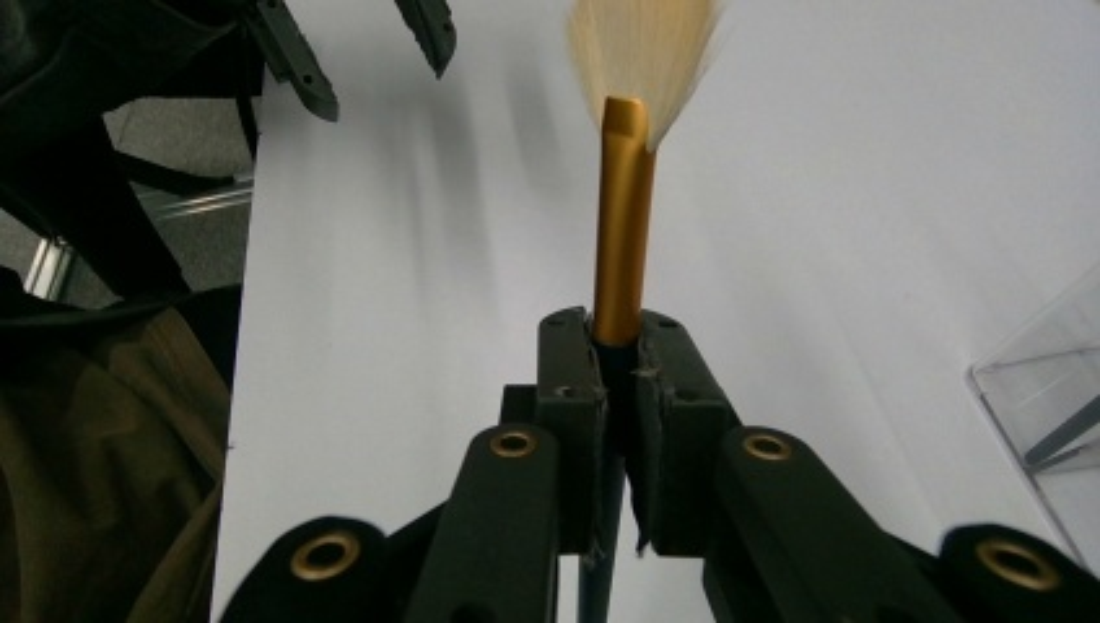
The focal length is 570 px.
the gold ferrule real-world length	0.038 meters.
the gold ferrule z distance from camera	0.082 meters.
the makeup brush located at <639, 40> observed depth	0.076 meters.
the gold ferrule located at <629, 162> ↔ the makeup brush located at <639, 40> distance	0.016 meters.
